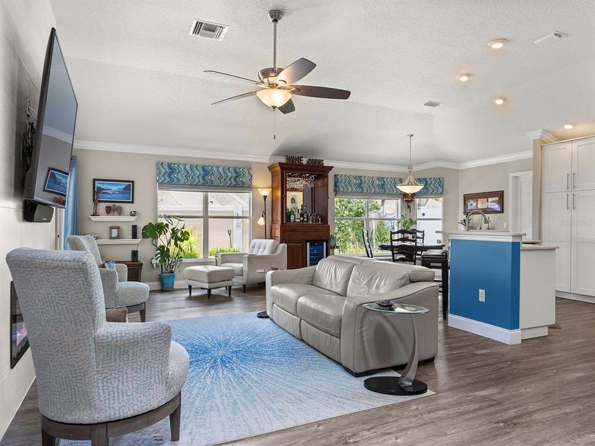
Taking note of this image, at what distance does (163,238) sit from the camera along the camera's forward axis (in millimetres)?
7000

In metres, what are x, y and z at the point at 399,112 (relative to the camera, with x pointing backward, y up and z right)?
(-6.64, 1.86, 1.71)

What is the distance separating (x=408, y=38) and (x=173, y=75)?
9.48 ft

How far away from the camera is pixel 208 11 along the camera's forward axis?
3.52 m

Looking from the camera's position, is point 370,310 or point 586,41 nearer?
point 370,310

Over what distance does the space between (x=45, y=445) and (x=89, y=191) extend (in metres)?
5.28

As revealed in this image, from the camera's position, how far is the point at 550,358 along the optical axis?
11.2ft

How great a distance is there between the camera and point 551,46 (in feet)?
14.2

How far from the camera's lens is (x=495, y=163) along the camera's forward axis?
791 cm

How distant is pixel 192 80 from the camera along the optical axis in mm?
5168

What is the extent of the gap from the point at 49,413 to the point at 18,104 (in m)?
1.77

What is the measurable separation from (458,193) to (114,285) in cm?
732

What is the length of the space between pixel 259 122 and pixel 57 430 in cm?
542

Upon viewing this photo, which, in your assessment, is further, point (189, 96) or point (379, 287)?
point (189, 96)

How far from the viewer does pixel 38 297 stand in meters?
1.66

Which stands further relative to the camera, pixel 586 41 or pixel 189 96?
pixel 189 96

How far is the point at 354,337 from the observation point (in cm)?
296

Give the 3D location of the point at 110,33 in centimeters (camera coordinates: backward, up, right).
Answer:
(-394, 189, -186)

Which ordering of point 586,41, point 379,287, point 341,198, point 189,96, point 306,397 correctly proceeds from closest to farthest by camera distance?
point 306,397
point 379,287
point 586,41
point 189,96
point 341,198

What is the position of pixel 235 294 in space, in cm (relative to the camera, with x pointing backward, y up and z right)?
(-642, -116, -101)

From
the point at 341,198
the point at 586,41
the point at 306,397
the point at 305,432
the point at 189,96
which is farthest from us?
the point at 341,198

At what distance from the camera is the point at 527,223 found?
24.6 feet

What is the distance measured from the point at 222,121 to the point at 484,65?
3763 millimetres
